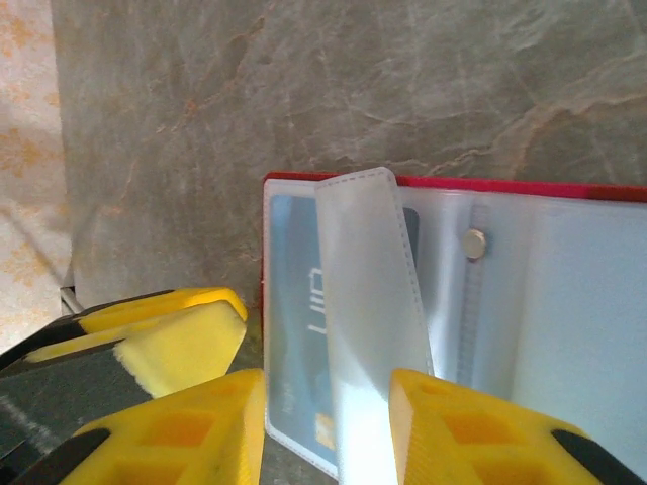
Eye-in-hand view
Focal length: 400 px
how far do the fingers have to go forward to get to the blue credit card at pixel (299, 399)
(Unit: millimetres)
About 27 mm.
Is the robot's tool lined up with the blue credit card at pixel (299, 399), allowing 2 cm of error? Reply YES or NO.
NO
